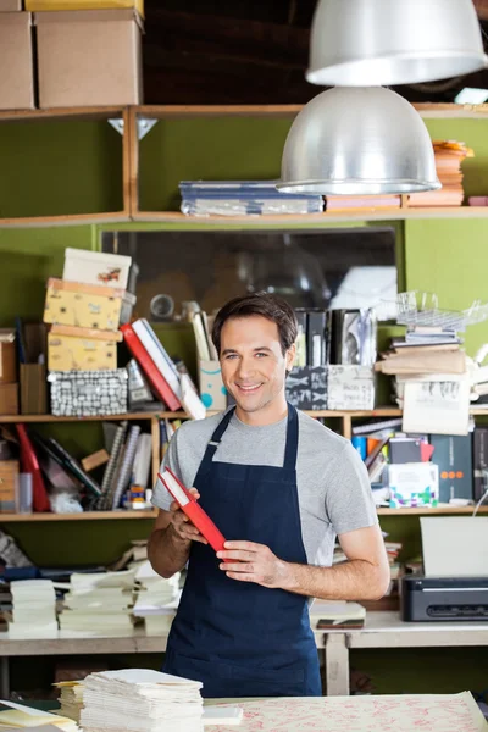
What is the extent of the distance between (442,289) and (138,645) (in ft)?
6.78

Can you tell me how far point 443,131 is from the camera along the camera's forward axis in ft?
16.5

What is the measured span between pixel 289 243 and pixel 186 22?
2641mm

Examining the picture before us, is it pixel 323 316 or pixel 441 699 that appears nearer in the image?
pixel 441 699

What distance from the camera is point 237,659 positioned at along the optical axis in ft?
9.11

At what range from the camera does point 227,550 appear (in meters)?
2.65

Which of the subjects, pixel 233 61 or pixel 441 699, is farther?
pixel 233 61

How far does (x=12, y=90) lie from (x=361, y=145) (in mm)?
2510

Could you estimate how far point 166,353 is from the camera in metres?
4.84

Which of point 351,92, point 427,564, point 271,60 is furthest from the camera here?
point 271,60

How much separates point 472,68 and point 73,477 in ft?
10.8

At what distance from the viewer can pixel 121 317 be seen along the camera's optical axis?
4805 millimetres

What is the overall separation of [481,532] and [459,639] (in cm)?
48

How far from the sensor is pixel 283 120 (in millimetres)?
5039

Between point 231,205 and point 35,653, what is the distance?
201cm

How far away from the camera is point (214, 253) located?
507 cm

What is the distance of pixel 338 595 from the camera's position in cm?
274

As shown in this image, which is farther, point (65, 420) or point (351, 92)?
point (65, 420)

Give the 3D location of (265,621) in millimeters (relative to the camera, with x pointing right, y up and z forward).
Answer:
(54, -649, 2809)

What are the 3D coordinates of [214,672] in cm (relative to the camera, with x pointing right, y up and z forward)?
(-7, -77, 277)

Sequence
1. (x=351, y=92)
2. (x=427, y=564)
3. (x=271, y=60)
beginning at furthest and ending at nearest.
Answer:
(x=271, y=60) > (x=427, y=564) > (x=351, y=92)

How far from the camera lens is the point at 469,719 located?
97.0 inches

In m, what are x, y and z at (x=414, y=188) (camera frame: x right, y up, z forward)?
(0.43, 0.45, 2.78)
